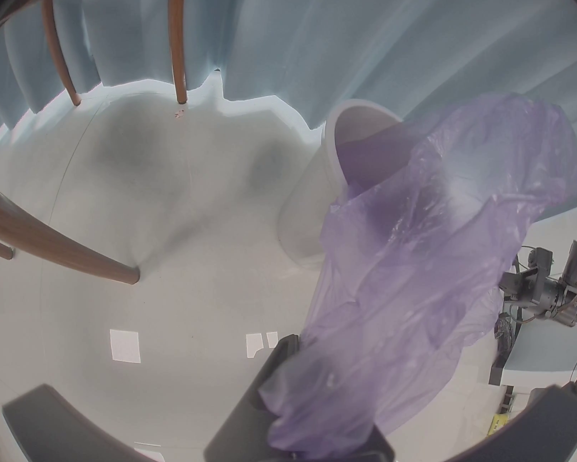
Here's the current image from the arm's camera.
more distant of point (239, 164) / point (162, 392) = point (239, 164)
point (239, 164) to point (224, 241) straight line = 175 millimetres
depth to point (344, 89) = 339 millimetres
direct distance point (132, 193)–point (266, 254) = 295 millimetres
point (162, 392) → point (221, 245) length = 297 millimetres
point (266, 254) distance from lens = 356 millimetres
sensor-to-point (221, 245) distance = 331 millimetres
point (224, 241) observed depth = 335 millimetres
